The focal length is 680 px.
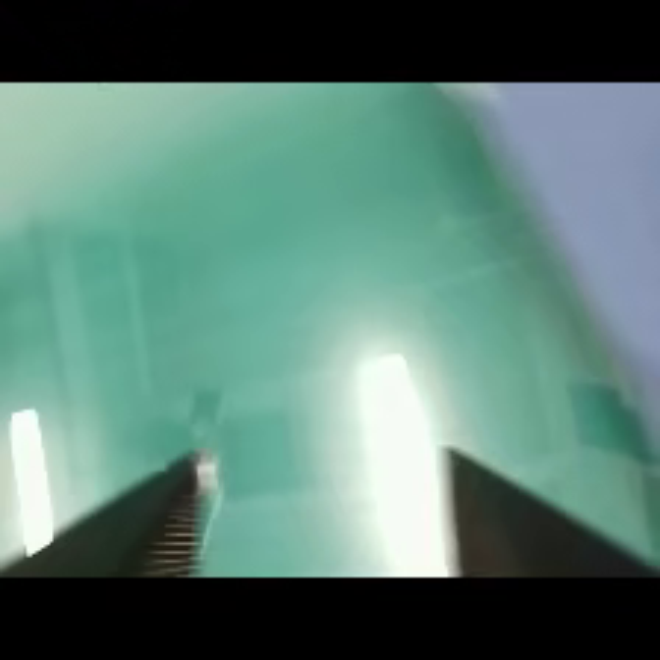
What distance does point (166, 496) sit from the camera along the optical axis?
0.136 metres

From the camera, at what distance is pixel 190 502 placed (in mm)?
147

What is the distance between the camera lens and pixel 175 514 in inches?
5.36

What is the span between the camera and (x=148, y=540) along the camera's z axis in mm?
122

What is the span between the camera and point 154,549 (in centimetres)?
12.6

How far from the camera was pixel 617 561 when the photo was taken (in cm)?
11.1

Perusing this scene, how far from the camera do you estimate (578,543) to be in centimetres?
11.7
